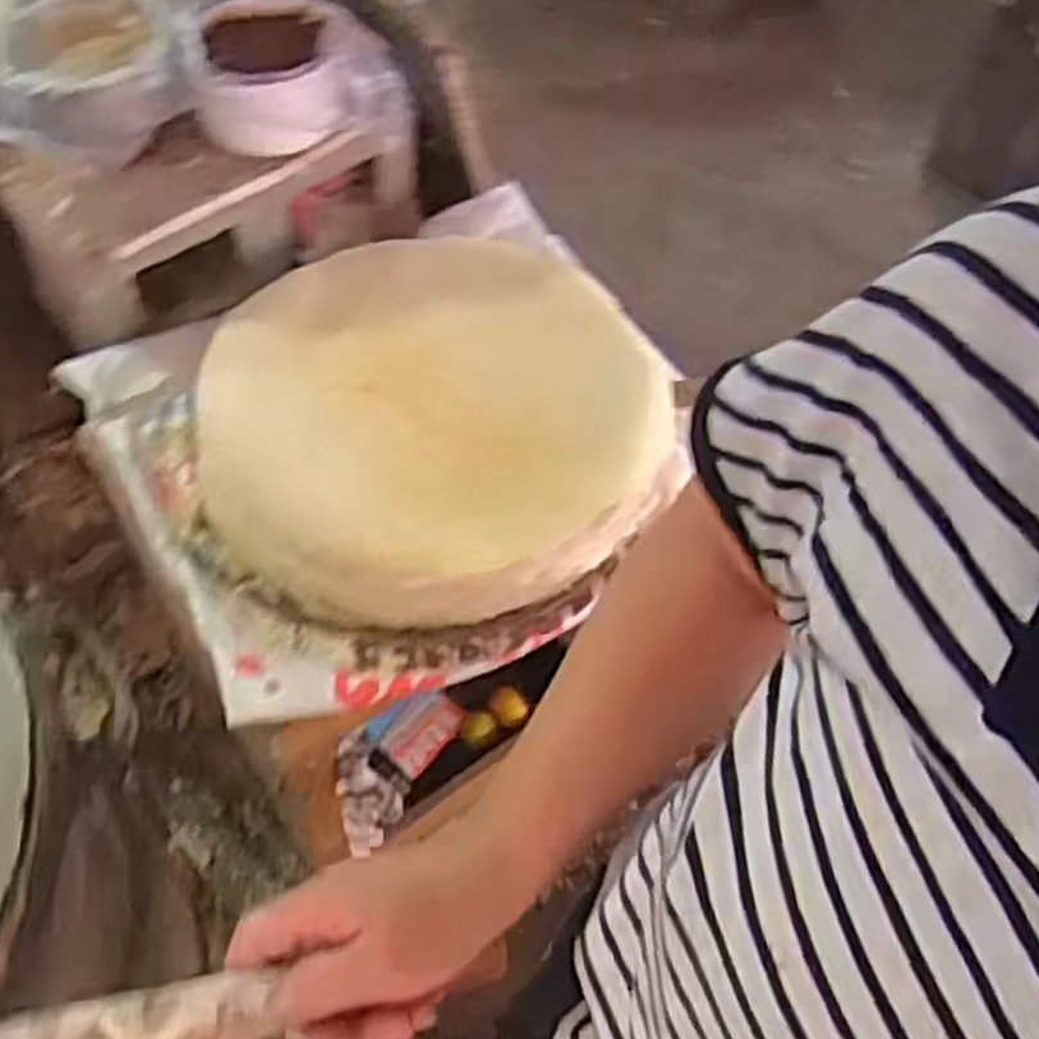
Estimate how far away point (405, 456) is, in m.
0.807
